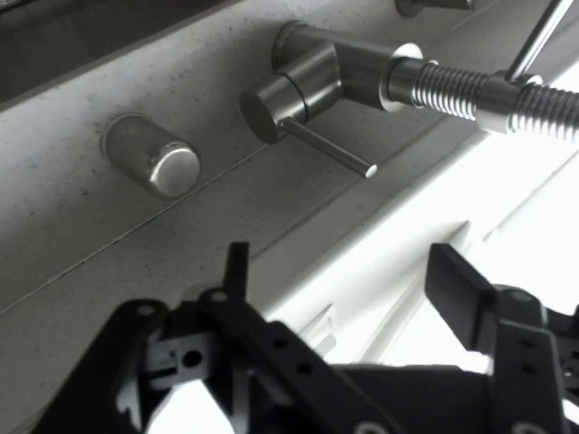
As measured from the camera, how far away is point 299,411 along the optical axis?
0.08 metres

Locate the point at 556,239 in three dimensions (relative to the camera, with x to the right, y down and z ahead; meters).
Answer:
(0.245, 0.020, 0.428)

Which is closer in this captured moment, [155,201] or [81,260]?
[81,260]

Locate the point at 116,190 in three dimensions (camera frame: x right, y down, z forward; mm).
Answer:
(-133, -20, 331)

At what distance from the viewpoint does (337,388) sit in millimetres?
80

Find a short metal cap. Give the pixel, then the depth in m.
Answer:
[152,157], 0.276 m

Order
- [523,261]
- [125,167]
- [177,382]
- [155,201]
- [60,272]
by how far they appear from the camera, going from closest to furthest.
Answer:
[177,382] → [125,167] → [60,272] → [155,201] → [523,261]

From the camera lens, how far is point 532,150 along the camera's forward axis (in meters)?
0.39

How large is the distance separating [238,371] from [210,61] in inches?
11.51

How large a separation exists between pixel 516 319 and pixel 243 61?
0.30 meters

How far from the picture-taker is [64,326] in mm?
291

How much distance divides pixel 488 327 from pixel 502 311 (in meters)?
0.01

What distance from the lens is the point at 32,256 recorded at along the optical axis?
1.012ft

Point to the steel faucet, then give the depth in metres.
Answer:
(359, 66), 0.319 metres

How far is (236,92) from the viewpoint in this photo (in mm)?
369

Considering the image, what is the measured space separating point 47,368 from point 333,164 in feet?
0.84

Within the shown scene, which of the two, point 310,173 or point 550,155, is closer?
point 310,173

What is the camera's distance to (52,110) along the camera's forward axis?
0.28m

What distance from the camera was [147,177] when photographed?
0.909 feet
